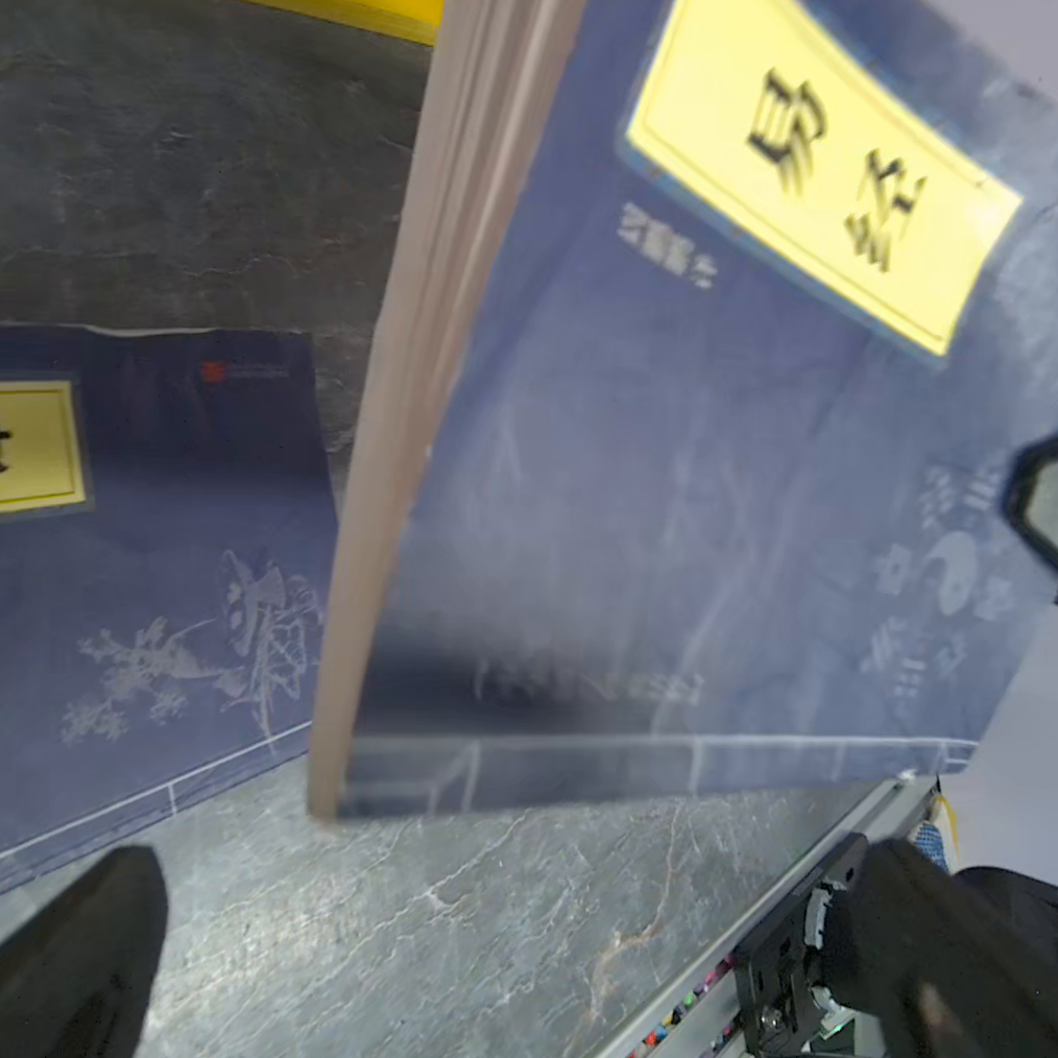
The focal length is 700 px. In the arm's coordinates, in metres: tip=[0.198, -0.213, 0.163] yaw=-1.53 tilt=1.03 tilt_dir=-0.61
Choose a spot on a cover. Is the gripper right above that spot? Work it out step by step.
Cover: at (834, 273)
Spot straight below the gripper: (107, 801)
Gap right in the picture ≈ 0.040 m
Gap up in the picture ≈ 0.086 m
Picture right, in the arm's axes = (cos(yaw), sin(yaw)) = (cos(-1.53), sin(-1.53)) = (0.041, -0.999)
Picture up, in the arm's axes = (-sin(yaw), cos(yaw)) = (0.999, 0.041)
Move = gap right × picture right + gap up × picture up = 0.040 × (0.041, -0.999) + 0.086 × (0.999, 0.041) = (0.088, -0.036) m
Target = tip + move = (0.198, -0.213) + (0.088, -0.036) = (0.286, -0.249) m
Distance to move = √(0.088² + (-0.036)²) = 0.095 m
Lined up (within 0.02 m)? 0.095 ≥ 0.02, so no
